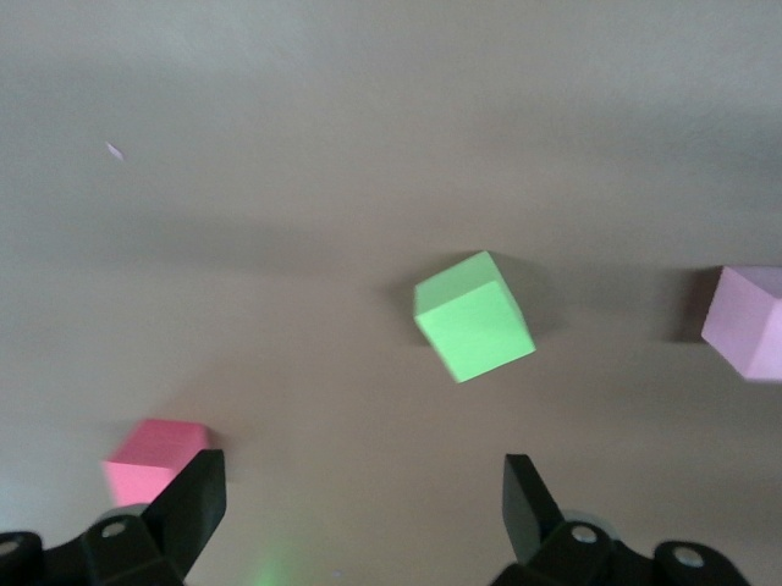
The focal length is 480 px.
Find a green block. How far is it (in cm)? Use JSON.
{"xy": [468, 314], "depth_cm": 31.4}
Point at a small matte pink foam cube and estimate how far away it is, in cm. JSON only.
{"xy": [159, 448], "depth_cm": 42.6}
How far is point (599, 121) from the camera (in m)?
0.313
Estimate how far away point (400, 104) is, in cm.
31.8
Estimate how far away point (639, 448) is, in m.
0.423
